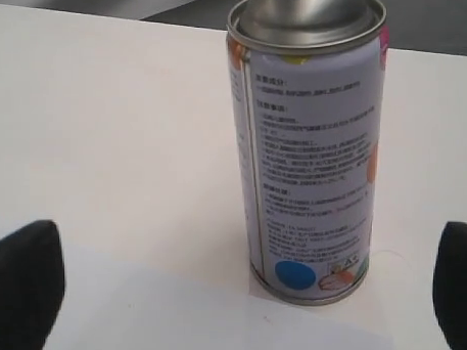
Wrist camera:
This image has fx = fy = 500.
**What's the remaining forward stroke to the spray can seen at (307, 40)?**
0.069 m

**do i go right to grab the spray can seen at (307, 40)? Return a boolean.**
True

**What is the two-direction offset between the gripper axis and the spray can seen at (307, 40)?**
Right 0.021 m, up 0.047 m

